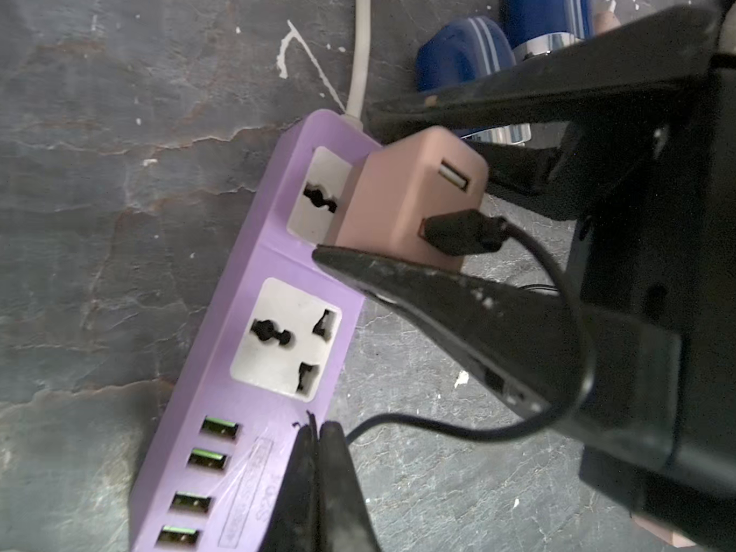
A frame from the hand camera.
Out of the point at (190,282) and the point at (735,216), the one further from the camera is the point at (190,282).
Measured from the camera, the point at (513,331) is 0.077 metres away.
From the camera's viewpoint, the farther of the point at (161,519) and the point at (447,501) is the point at (447,501).
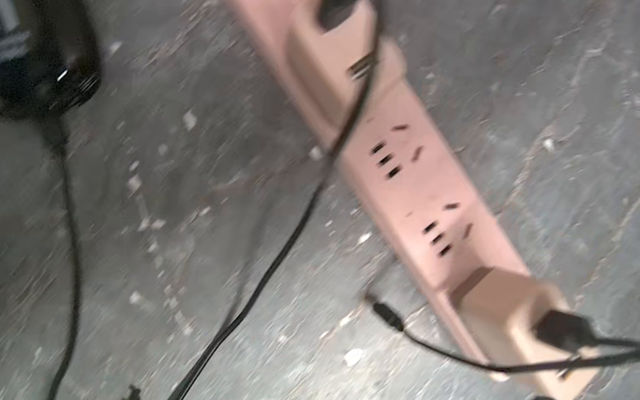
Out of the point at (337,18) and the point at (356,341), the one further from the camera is the point at (356,341).
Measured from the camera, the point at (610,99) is 0.245 metres away.
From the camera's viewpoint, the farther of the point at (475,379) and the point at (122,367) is the point at (475,379).
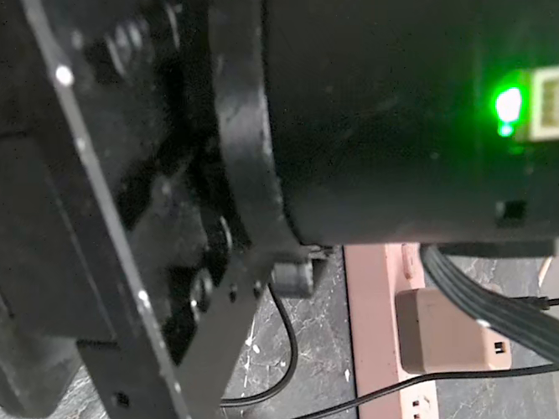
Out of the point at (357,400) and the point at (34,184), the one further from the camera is the point at (357,400).
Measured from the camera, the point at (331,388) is 0.301 metres away.
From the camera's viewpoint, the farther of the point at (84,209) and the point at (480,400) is the point at (480,400).
